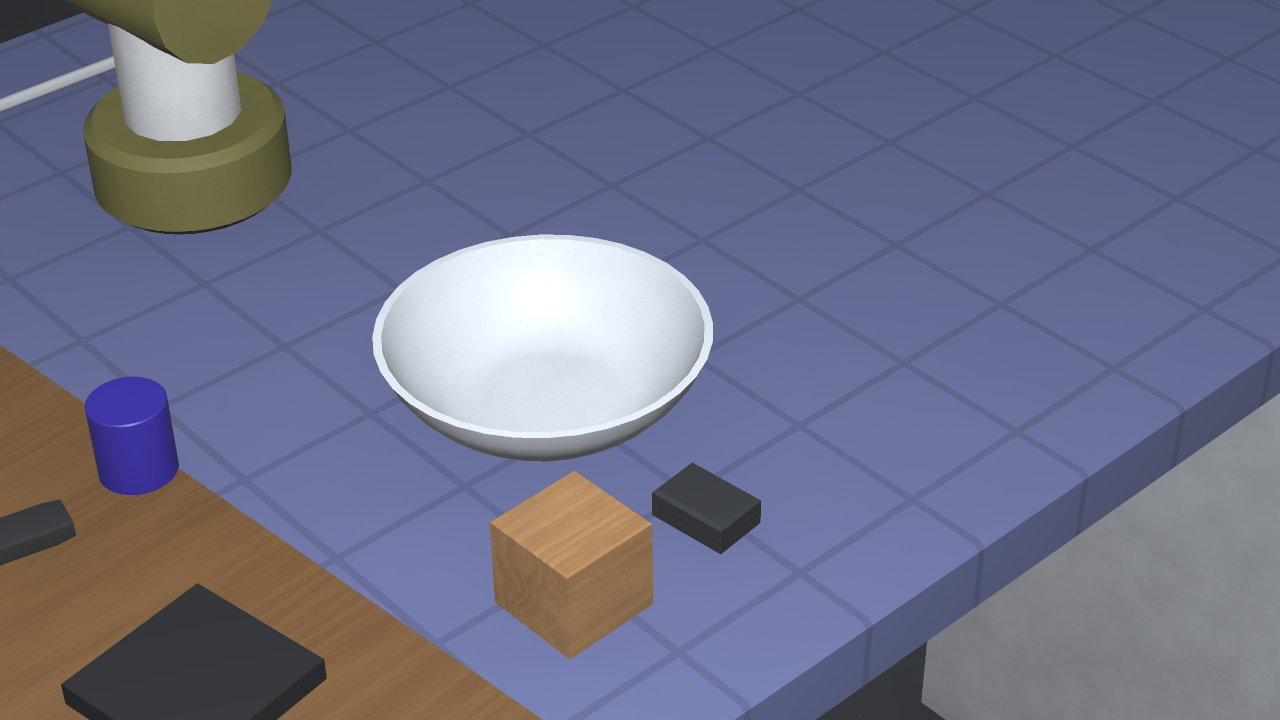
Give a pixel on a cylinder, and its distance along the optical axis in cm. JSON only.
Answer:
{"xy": [132, 435], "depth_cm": 73.4}

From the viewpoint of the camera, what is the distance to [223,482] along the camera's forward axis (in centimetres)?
75.5

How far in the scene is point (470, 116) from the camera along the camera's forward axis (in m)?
0.943

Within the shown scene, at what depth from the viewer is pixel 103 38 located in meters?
1.000

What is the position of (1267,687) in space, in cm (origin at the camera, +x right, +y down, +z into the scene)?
(45.2, 23.6, 160.3)

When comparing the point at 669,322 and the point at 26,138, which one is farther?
the point at 26,138

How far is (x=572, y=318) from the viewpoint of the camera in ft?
2.663

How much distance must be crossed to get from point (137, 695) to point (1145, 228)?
17.03 inches

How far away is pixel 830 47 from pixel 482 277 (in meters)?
0.253

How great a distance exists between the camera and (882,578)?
2.345 ft

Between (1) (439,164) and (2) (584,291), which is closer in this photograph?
(2) (584,291)

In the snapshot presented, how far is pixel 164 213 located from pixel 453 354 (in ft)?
0.480

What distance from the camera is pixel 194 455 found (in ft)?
2.515

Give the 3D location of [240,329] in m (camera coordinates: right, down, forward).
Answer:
(-0.148, -0.011, 0.824)

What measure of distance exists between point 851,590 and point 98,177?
35.4 centimetres

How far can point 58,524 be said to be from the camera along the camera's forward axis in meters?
0.727

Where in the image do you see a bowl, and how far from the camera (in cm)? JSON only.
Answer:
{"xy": [543, 344], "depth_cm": 80.9}

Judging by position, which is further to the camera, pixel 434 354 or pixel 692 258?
pixel 692 258

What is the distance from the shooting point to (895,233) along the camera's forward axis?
87.1 centimetres
